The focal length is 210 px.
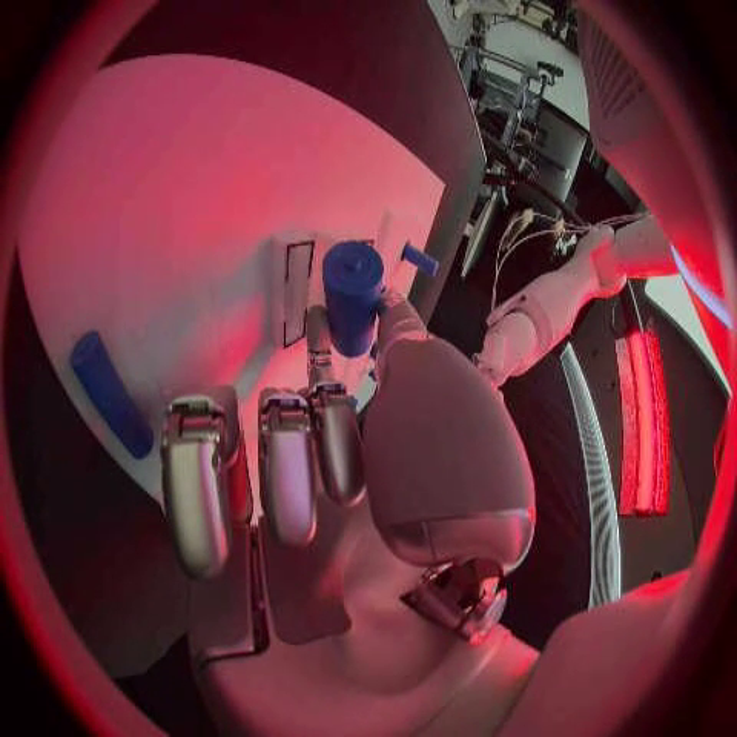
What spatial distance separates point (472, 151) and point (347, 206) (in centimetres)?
36.7

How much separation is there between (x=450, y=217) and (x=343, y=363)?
1.062 ft

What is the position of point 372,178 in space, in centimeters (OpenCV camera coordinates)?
(0.6, -11.1, 12.9)

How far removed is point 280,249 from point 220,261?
1.22 inches

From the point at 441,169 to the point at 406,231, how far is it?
0.331ft

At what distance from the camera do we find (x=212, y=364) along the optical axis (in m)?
0.096

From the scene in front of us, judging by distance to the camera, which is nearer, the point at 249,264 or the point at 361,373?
the point at 249,264

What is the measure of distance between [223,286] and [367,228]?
118 mm

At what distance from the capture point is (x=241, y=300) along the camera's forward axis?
9.5 cm

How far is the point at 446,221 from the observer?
0.340 m

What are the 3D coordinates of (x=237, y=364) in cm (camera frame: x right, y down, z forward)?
(-7.7, -0.1, 11.2)

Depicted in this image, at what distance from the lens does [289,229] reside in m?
0.099

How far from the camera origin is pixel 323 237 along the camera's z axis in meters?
0.123

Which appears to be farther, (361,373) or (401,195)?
(361,373)

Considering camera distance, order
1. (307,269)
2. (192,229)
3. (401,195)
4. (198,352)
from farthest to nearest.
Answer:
(401,195) → (307,269) → (198,352) → (192,229)

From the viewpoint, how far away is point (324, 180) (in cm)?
9.9

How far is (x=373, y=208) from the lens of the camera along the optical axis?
0.490 ft

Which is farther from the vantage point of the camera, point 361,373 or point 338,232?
point 361,373

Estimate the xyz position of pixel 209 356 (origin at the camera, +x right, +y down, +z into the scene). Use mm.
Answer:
(-82, -4, 92)

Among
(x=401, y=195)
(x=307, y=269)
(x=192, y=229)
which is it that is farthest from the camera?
(x=401, y=195)

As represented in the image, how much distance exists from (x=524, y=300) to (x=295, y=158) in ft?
1.347

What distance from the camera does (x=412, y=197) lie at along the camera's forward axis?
0.625 ft

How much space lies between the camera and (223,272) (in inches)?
3.12
